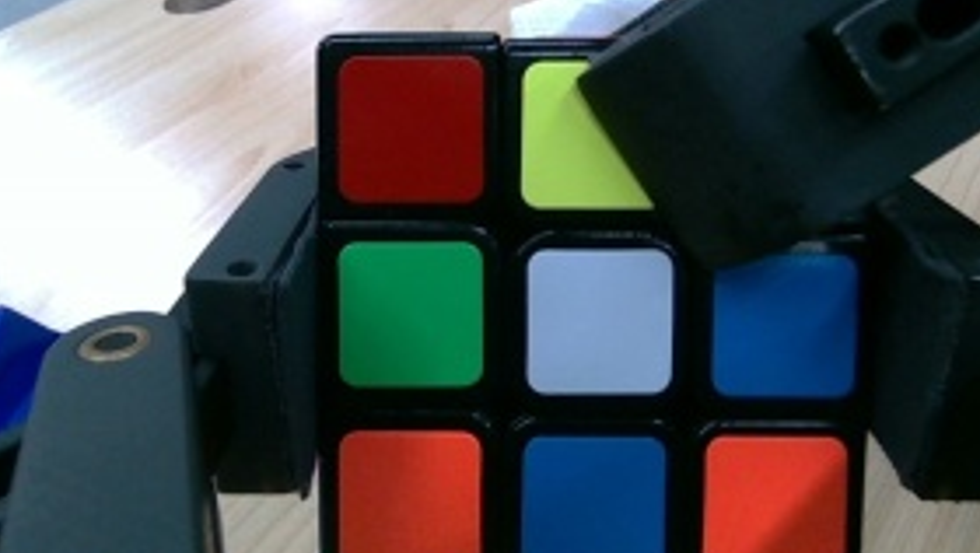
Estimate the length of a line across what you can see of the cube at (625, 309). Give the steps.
Actual span ~ 5.6 cm
Edges: (320, 309), (855, 309)
Span in pixels = 855 - 320 = 535 px
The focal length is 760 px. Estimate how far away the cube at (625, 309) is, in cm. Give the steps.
Distance = focal length * actual span / span in pixels = 760 * 5.6 / 535 = 8.0 cm
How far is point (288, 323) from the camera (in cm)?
7.4
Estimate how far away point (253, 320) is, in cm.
7.1
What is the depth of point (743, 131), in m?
0.068
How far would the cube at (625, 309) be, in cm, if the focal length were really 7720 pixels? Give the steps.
Distance = focal length * actual span / span in pixels = 7720 * 5.6 / 535 = 80.8 cm
